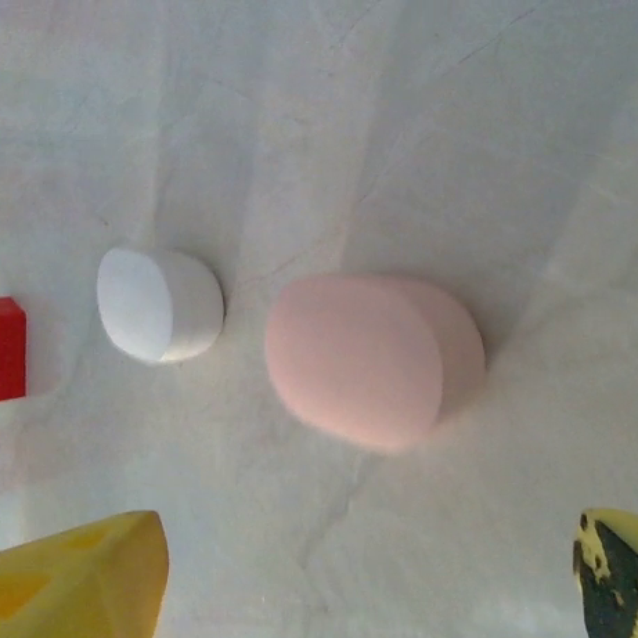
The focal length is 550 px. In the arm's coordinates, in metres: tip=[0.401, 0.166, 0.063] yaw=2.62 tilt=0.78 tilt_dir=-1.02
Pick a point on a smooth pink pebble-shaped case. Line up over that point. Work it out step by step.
Smooth pink pebble-shaped case: at (367, 357)
Spot straight below the gripper: (513, 454)
Offset right in the image ≈ -0.025 m
Offset up in the image ≈ 0.025 m
Image right, in the arm's axes = (cos(yaw), sin(yaw)) = (cos(2.62), sin(2.62)) = (-0.867, 0.498)
Image up, in the arm's axes = (-sin(yaw), cos(yaw)) = (-0.498, -0.867)
Move = offset right × image right + offset up × image up = -0.025 × (-0.867, 0.498) + 0.025 × (-0.498, -0.867) = (0.009, -0.034) m
Goal = tip + move = (0.401, 0.166) + (0.009, -0.034) = (0.410, 0.132) m
Distance to move = √(0.009² + (-0.034)²) = 0.035 m
Lined up to begin with (within 0.02 m)? 0.035 ≥ 0.02, so no
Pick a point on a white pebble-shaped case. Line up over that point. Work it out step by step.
White pebble-shaped case: at (159, 305)
Spot straight below the gripper: (513, 454)
Offset right in the image ≈ -0.119 m
Offset up in the image ≈ 0.035 m
Image right, in the arm's axes = (cos(yaw), sin(yaw)) = (cos(2.62), sin(2.62)) = (-0.867, 0.498)
Image up, in the arm's axes = (-sin(yaw), cos(yaw)) = (-0.498, -0.867)
Move = offset right × image right + offset up × image up = -0.119 × (-0.867, 0.498) + 0.035 × (-0.498, -0.867) = (0.086, -0.090) m
Goal = tip + move = (0.401, 0.166) + (0.086, -0.090) = (0.487, 0.076) m
Distance to move = √(0.086² + (-0.090)²) = 0.124 m
Lined up to begin with (within 0.02 m)? 0.124 ≥ 0.02, so no
